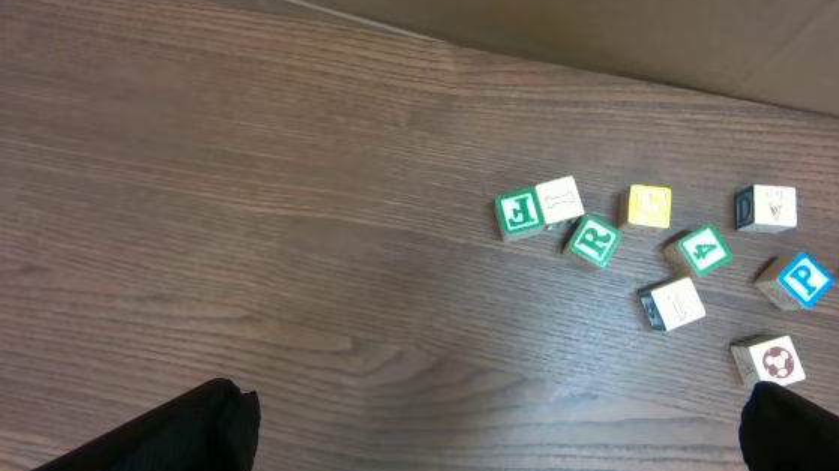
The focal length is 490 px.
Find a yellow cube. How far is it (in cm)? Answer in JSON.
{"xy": [646, 203], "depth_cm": 35.5}
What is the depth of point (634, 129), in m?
0.40
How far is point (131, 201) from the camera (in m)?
0.39
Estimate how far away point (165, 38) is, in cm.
42.0
